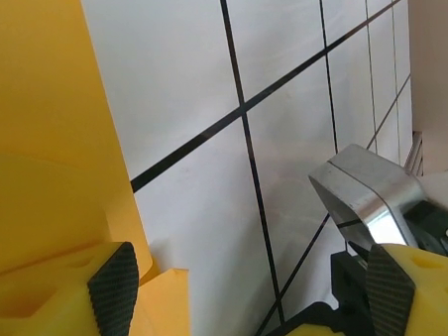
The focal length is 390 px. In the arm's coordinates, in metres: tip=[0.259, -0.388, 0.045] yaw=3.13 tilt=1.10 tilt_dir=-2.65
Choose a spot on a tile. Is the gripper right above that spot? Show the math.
Tile: pixel (198, 209)
Going straight down, the gripper lands at: (142, 235)
Gap right in the picture ≈ 0.028 m
Gap up in the picture ≈ 0.001 m
Picture right, in the arm's axes = (cos(yaw), sin(yaw)) = (cos(3.13), sin(3.13)) = (-1.000, 0.012)
Picture up, in the arm's axes = (-sin(yaw), cos(yaw)) = (-0.012, -1.000)
Move = gap right · picture right + gap up · picture up = 0.028 · (-1.000, 0.012) + 0.001 · (-0.012, -1.000) = (-0.028, -0.001) m
Goal = tip + move = (0.259, -0.388) + (-0.028, -0.001) = (0.231, -0.389) m
Length of the move = √((-0.028)² + (-0.001)²) = 0.028 m
Lined up (within 0.02 m)? 0.028 ≥ 0.02, so no
